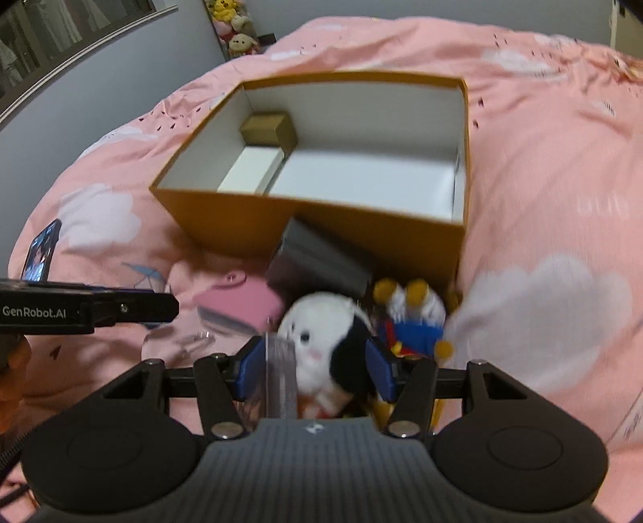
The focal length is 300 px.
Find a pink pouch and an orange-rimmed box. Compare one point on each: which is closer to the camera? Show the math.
Pink pouch: pixel (240, 304), depth: about 25.6 cm
Orange-rimmed box: pixel (378, 167), depth: about 36.5 cm
Comparison: 25.6 < 36.5
Closer: pink pouch
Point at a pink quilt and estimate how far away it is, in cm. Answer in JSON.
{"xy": [552, 274], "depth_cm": 14.7}
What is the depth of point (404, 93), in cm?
30.0
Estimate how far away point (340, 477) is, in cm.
4.3
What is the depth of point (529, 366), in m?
0.15
